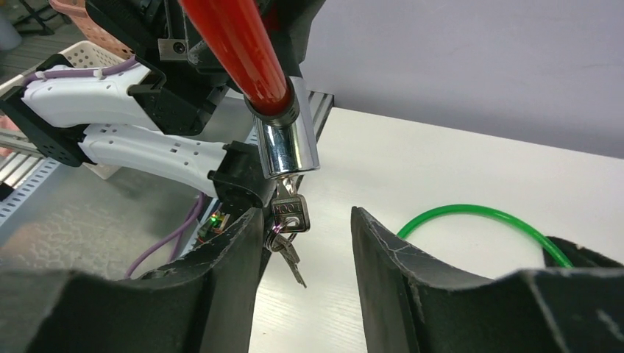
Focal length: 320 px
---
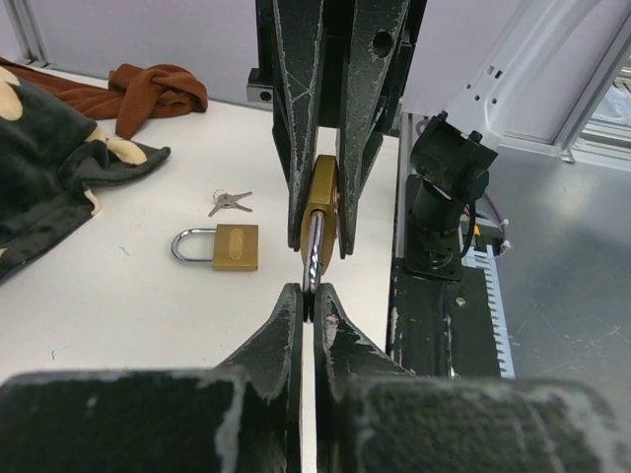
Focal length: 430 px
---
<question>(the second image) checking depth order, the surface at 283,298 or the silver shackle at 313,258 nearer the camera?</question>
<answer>surface at 283,298</answer>
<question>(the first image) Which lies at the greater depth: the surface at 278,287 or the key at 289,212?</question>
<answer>surface at 278,287</answer>
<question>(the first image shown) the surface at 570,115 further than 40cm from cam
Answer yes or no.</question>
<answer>yes</answer>
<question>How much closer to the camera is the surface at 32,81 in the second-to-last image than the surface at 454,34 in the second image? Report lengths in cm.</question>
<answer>32.9</answer>
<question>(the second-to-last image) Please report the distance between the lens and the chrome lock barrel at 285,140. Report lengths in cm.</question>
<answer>12.3</answer>
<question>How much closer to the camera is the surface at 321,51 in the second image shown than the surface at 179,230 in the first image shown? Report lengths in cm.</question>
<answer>35.3</answer>
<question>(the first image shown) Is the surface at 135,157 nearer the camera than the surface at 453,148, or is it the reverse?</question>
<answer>surface at 135,157</answer>
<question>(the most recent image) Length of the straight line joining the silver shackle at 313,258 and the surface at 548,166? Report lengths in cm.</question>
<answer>71.8</answer>
